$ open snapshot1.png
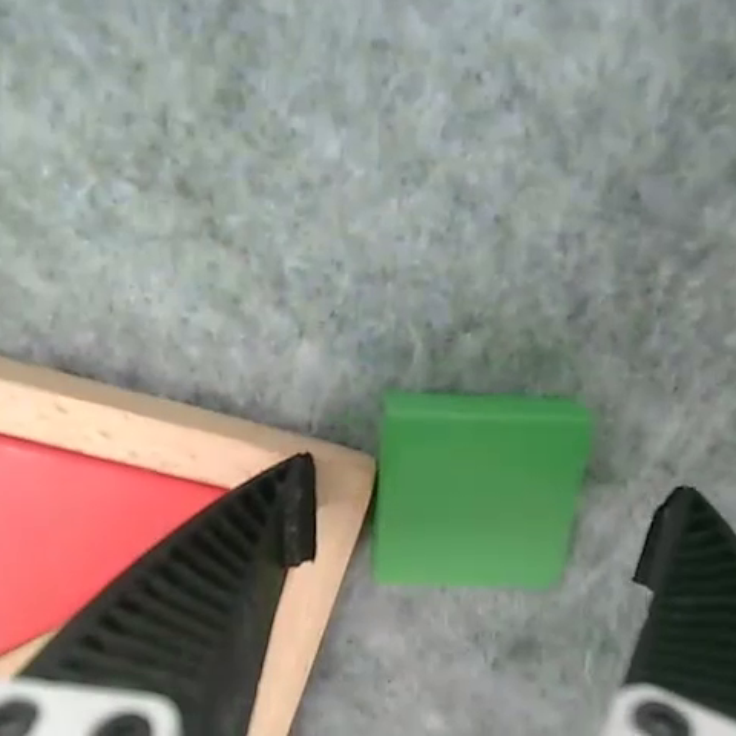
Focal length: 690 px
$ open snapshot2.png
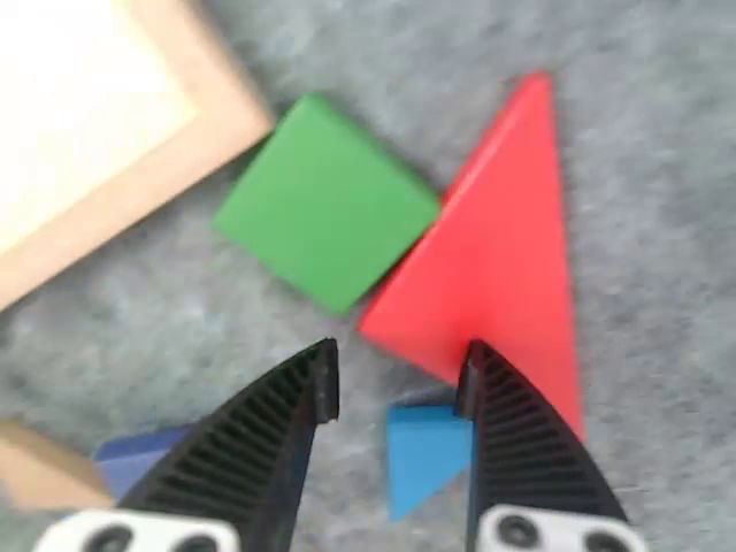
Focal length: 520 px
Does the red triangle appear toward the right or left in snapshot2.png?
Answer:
right
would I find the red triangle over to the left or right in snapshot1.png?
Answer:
left
